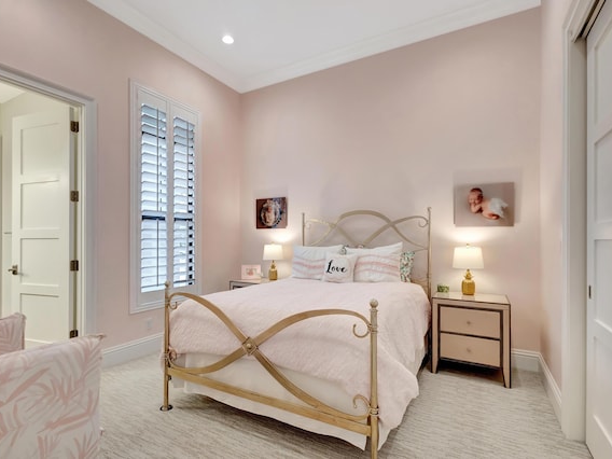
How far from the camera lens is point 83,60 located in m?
3.04

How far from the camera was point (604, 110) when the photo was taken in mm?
1880

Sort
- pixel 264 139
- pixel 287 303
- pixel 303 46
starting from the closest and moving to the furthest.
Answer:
1. pixel 287 303
2. pixel 303 46
3. pixel 264 139

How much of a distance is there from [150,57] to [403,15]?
2.79 m

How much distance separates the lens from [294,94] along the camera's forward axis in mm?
4669

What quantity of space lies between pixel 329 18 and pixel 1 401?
4005 mm

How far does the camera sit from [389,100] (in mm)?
4037

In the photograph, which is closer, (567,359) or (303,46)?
(567,359)

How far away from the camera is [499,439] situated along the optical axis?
2135 mm

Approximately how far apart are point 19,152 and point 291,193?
3.09 meters

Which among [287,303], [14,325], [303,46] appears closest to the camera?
[14,325]

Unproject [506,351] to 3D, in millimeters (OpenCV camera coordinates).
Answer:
(1698, 1037, 2913)

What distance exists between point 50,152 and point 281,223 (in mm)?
2720

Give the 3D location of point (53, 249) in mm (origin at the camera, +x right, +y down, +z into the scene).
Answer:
(-2477, 196, 3207)

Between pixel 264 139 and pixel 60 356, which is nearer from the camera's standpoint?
pixel 60 356

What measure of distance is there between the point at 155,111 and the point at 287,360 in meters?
3.15

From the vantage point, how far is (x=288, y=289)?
10.0 ft

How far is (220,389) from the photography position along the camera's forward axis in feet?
7.40

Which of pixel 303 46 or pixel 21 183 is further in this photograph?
pixel 303 46

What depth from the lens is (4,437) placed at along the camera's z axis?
981mm

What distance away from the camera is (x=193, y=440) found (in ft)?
6.75

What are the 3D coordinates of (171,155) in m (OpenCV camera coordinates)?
(-1.59, -0.87, 3.92)

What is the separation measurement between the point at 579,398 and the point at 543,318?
1093mm
